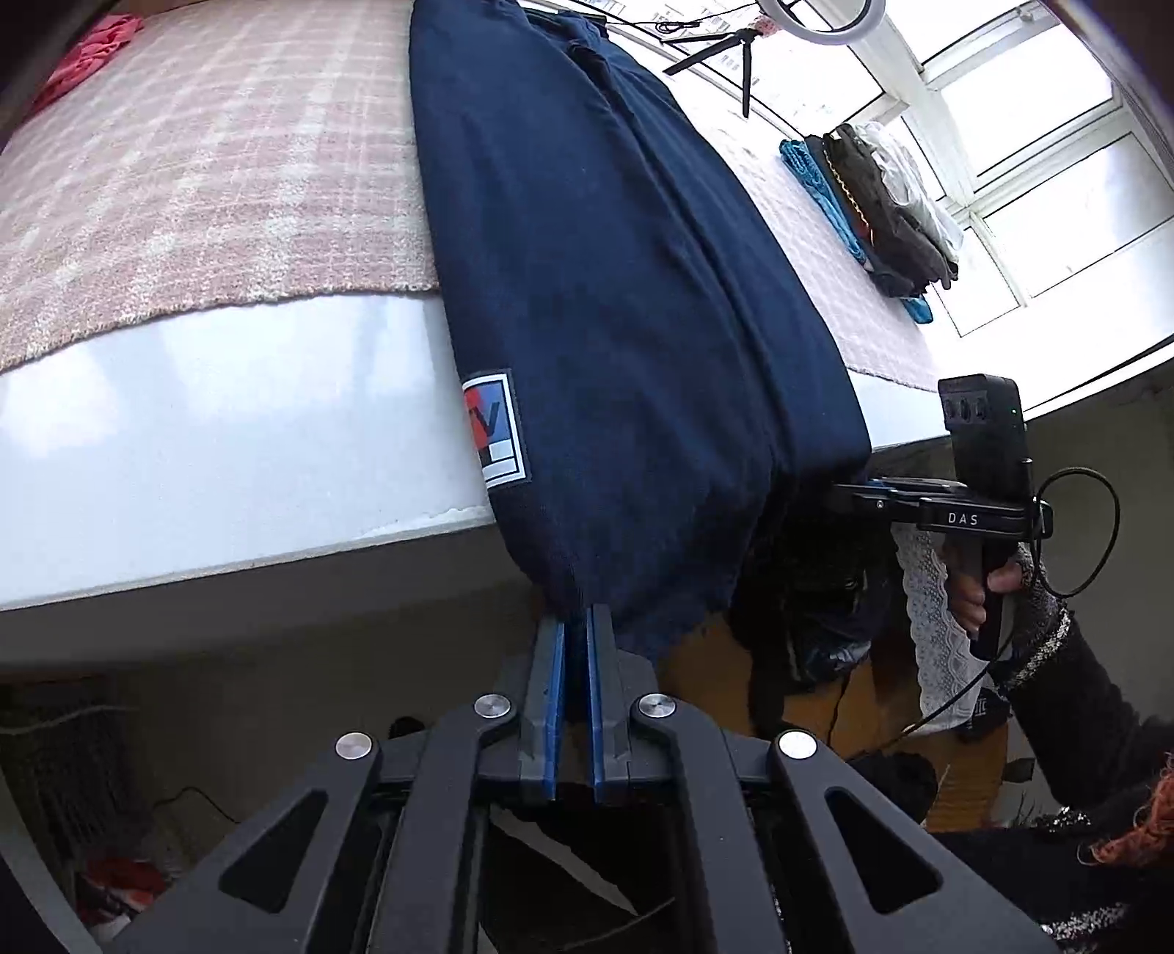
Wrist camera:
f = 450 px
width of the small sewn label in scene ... 1.4 cm
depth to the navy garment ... 16.1 cm
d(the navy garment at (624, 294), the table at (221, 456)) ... 14.8 cm
